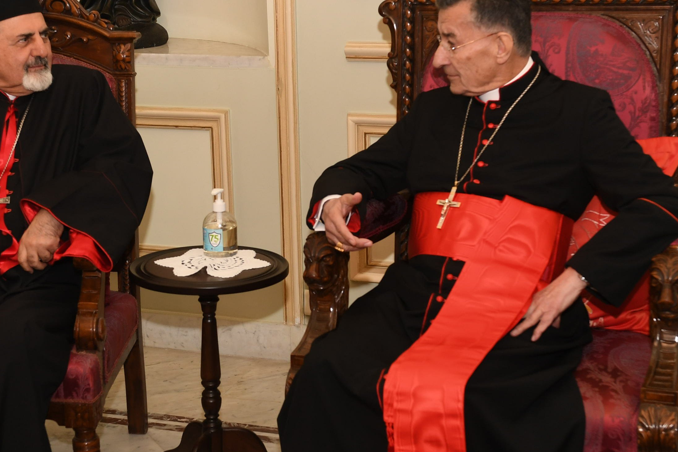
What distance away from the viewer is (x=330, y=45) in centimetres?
405

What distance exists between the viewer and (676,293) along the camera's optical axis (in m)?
2.69

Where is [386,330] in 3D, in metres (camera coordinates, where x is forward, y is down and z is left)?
(2.91, 0.27, -0.12)

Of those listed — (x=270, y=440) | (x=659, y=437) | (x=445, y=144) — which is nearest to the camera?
(x=659, y=437)

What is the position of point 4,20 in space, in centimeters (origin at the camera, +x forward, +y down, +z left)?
(322, -60, 98)

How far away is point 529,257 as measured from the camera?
2.95m

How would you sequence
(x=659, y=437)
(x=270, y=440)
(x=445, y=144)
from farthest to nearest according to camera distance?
(x=270, y=440) → (x=445, y=144) → (x=659, y=437)

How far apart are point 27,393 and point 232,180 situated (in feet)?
5.33

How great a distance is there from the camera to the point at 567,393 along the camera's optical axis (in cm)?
265

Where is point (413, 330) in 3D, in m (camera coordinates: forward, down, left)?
(2.92, 0.27, -0.19)

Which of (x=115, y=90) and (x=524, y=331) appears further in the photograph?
(x=115, y=90)

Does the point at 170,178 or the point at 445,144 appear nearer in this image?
the point at 445,144

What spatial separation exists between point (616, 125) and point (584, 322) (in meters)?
0.52

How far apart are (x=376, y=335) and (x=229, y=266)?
56cm

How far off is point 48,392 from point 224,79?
166 cm

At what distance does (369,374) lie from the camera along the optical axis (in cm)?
267

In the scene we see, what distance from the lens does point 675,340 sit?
2.68 metres

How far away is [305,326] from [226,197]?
0.60m

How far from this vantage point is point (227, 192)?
4307mm

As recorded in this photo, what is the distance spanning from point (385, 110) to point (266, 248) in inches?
27.8

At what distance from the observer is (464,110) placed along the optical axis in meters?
3.15

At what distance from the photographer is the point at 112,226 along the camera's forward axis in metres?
3.14
